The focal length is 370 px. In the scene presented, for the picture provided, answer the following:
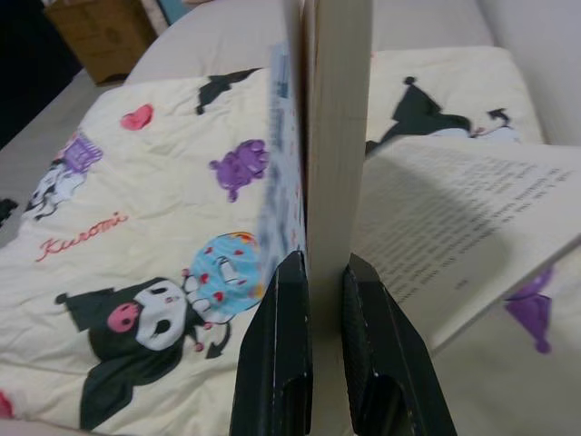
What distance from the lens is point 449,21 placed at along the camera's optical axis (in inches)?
32.75

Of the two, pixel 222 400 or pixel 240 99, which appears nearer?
pixel 222 400

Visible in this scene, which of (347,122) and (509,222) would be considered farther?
(509,222)

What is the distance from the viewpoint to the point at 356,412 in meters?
0.074

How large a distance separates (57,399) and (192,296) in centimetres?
19.4

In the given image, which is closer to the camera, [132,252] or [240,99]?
[132,252]

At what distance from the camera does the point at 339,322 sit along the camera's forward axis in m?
0.094

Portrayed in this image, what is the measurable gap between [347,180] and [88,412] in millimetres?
484

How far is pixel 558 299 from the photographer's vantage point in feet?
1.148

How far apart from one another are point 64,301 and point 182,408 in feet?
0.769

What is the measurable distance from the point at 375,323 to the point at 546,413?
344 mm

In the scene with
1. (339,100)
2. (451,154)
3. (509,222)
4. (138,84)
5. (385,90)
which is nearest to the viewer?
(339,100)

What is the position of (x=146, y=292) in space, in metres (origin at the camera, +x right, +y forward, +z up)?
(-0.187, 0.484, -0.098)

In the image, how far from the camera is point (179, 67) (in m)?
0.896

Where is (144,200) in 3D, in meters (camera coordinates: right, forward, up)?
(-0.240, 0.612, 0.027)

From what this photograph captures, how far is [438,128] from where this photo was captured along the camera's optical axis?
1.828 ft

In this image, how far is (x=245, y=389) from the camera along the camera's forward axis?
6.6 cm

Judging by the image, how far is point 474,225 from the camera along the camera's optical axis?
0.456 ft

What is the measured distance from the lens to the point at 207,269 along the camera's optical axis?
49.4 cm

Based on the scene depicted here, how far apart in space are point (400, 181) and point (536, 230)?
81mm

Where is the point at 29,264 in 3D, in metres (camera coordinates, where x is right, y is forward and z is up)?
(-0.398, 0.567, -0.073)

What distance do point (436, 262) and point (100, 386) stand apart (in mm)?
452

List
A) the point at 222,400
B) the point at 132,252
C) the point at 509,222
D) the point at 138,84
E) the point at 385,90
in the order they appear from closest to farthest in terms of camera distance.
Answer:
the point at 509,222 < the point at 222,400 < the point at 132,252 < the point at 385,90 < the point at 138,84
